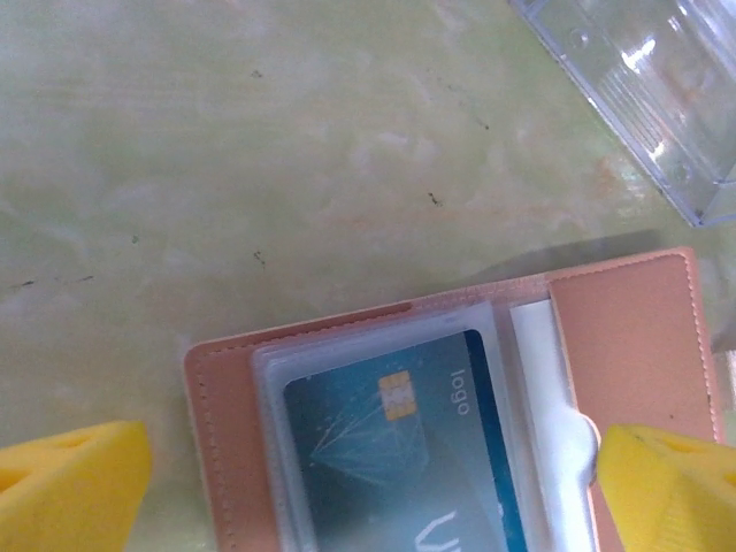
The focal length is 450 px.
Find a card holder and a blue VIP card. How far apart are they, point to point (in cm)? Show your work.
Card holder: at (629, 321), depth ≈ 15.2 cm
Blue VIP card: at (399, 447), depth ≈ 11.3 cm
Gap across the image ≈ 8.5 cm
Depth gap = 15.2 - 11.3 = 3.9 cm
Total distance = sqrt(gap across the image^2 + depth gap^2) = sqrt(8.5^2 + 3.9^2) = 9.4 cm
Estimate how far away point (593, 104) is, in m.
0.154
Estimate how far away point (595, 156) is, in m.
0.153
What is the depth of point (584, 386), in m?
0.142
